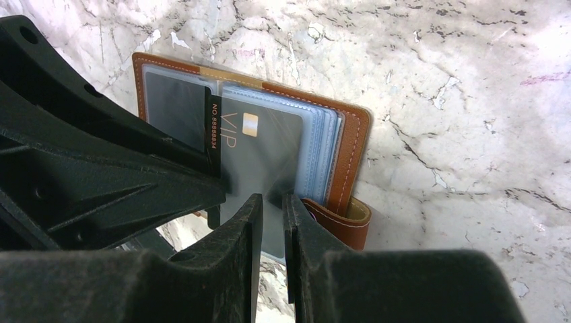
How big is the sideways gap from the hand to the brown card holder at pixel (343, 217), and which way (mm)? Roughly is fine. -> right by 34mm
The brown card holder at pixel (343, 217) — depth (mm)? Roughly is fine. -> roughly 141mm
